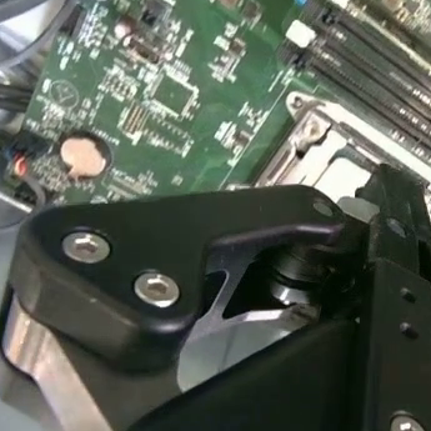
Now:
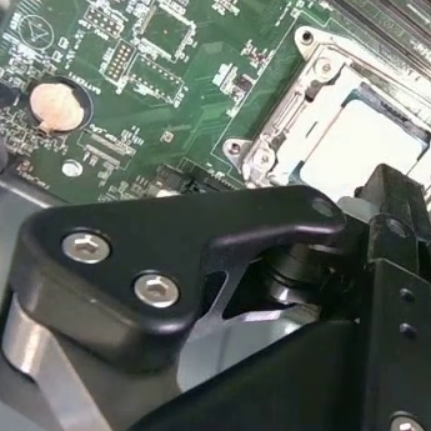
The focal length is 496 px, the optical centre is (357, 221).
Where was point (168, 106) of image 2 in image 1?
[176, 156]
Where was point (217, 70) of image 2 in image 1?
[219, 127]
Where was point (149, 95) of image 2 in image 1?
[160, 146]
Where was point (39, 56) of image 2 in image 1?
[67, 114]
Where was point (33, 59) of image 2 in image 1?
[62, 116]
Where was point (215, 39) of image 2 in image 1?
[215, 101]
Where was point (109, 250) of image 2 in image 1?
on the gripper
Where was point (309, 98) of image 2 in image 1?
[299, 154]
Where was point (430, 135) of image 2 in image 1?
hidden
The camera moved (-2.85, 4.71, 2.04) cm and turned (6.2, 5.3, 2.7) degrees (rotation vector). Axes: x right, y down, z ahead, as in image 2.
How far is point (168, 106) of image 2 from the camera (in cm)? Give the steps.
In image 1: (176, 156)
Lens distortion: small
With the camera's turn undone = (176, 156) rotated by (-6.2, -5.3, -2.7) degrees = (122, 219)
Shift in y = 219 - 106 = 113 px
Pixels from centre = 219 - 221 = -2 px
Depth = (focal length * move down - pixels from centre * move ahead) / shift = (496 * 4.71 - (-2) * 2.04) / 113 = (2336.16 - (-4.08)) / 113 = 2340.24 / 113 = 20.7 cm
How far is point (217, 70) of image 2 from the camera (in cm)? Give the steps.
In image 1: (219, 127)
Lens distortion: small
With the camera's turn undone = (219, 127) rotated by (-6.2, -5.3, -2.7) degrees = (167, 187)
Shift in y = 187 - 70 = 117 px
Pixels from centre = 187 - 221 = -34 px
Depth = (focal length * move down - pixels from centre * move ahead) / shift = (496 * 4.71 - (-34) * 2.04) / 117 = (2336.16 - (-69.36)) / 117 = 2405.52 / 117 = 20.6 cm
